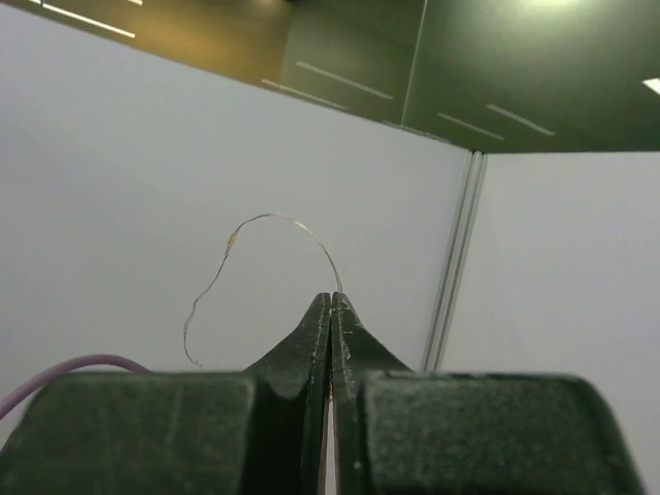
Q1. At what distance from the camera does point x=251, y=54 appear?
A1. Point x=251, y=54 sits about 209.7 centimetres away.

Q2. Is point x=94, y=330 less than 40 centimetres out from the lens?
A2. no

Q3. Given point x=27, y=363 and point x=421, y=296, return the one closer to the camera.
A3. Point x=27, y=363, by the look of it.

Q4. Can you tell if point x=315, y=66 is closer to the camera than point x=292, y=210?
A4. no

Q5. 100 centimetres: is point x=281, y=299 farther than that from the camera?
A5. no

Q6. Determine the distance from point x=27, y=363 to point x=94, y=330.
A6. My estimate is 9.3 centimetres.

